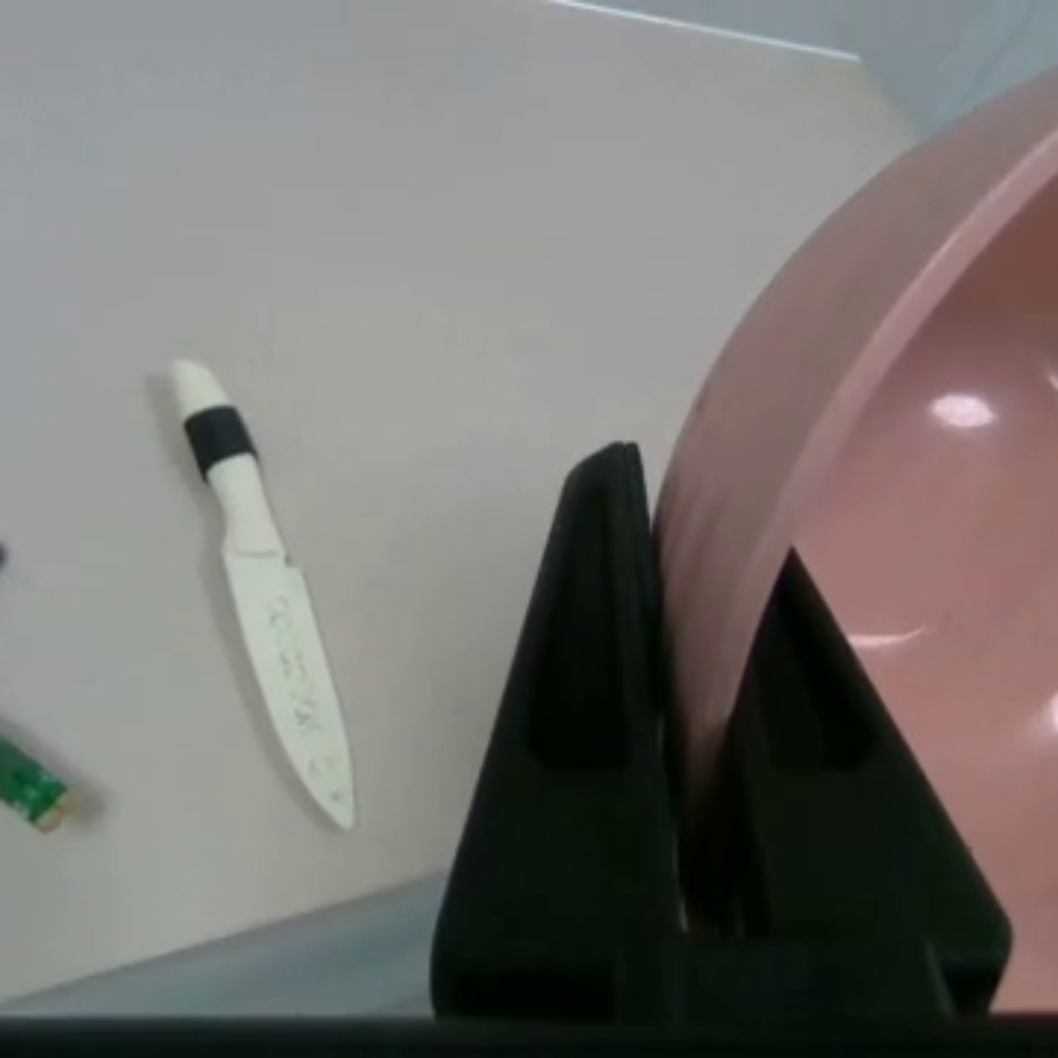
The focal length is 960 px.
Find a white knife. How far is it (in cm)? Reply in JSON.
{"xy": [260, 571], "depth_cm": 36.5}
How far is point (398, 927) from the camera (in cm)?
32.5
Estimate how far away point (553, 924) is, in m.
0.065
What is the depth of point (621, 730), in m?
0.078
